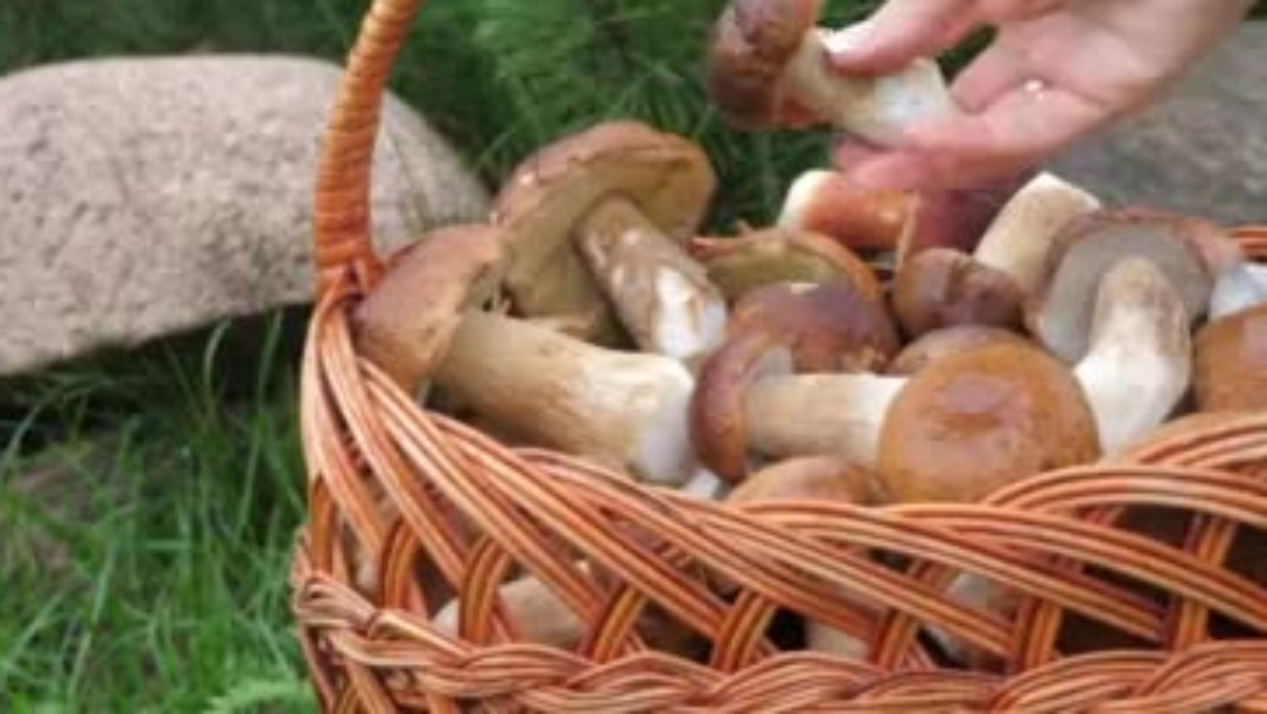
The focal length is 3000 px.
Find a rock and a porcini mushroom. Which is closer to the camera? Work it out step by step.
Rock: at (134, 204), depth ≈ 122.0 cm
Porcini mushroom: at (519, 362), depth ≈ 93.6 cm
Comparison: 93.6 < 122.0
Closer to the camera: porcini mushroom
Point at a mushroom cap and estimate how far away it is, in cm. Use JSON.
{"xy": [579, 190], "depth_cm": 98.6}
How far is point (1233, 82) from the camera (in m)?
1.26
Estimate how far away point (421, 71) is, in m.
1.38
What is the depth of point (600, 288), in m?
1.00
